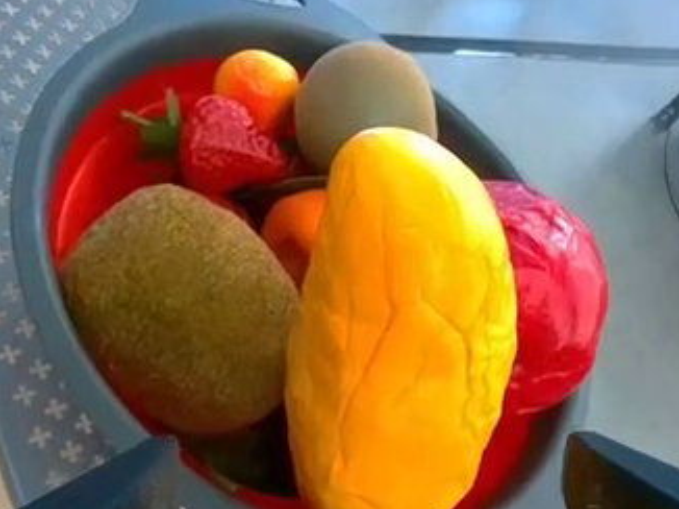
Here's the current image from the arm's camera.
Moving the strawberry at 219,144 toward the brown kiwi: up or down, as seen in the picture?
(a) up
(b) down
(b)
In the camera view, which horizontal direction from the gripper is the strawberry at 219,144 in?
(a) right
(b) left
(b)
The red apple is the destination. Which way should the brown kiwi be pushed: left or right?
(a) left
(b) right
(b)
